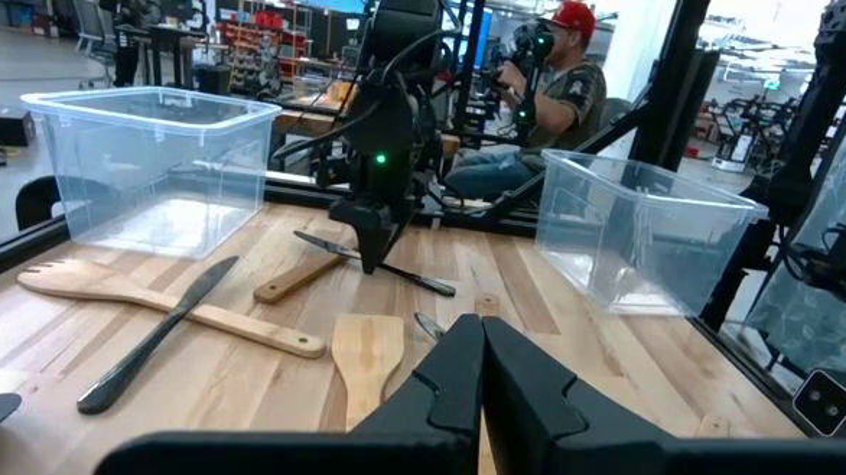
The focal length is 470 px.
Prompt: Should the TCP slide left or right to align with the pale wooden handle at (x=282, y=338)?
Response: Looks like left.

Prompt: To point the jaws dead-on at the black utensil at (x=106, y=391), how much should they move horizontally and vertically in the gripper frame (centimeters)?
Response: Move the gripper 21.5cm to the left and 11.6cm down.

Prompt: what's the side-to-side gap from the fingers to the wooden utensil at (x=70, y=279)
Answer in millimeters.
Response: Should be 321mm to the left.

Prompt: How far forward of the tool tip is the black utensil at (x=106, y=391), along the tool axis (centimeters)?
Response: The black utensil at (x=106, y=391): 14.3cm.

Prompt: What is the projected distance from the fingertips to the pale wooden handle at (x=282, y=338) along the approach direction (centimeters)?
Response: Approx. 22.6cm.

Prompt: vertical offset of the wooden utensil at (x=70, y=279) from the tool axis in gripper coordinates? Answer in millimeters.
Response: It's 90mm down.

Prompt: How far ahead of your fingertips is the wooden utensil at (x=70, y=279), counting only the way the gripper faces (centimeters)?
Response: Approximately 26.4cm.

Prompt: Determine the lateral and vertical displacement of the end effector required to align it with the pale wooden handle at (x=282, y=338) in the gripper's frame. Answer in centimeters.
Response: Shift 13.2cm to the left and 12.4cm down.

